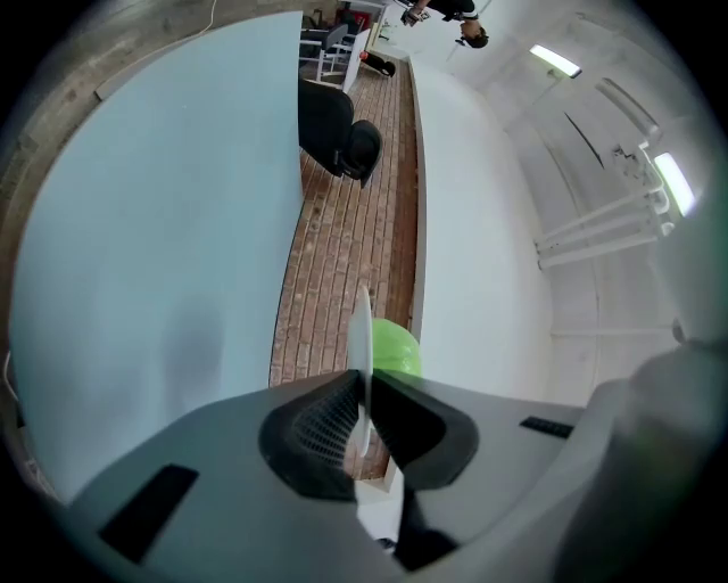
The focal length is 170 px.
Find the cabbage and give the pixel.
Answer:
[398,349]

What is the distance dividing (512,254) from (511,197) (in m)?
0.66

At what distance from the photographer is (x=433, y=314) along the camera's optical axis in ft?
2.56

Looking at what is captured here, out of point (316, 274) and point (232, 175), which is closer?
point (232, 175)

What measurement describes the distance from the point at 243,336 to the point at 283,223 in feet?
1.39

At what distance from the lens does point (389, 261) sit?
2.987 ft

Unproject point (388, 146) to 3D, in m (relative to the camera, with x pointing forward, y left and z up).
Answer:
(1.057, -0.184, 1.056)

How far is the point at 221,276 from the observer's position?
10.30 inches

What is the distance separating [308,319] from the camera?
757 millimetres

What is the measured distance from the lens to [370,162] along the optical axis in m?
0.59

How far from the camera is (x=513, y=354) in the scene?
911mm

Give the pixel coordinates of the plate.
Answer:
(362,331)

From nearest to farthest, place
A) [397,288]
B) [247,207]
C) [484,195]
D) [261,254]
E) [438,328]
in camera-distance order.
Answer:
[247,207], [261,254], [438,328], [397,288], [484,195]

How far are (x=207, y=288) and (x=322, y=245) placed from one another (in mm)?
636

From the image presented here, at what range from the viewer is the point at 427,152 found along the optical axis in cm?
95.9

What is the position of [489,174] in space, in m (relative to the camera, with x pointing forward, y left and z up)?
(1.143, -1.109, 0.997)

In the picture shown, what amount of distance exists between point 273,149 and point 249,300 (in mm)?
393

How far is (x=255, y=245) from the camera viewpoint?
0.39m

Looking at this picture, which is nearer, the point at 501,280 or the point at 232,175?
the point at 232,175
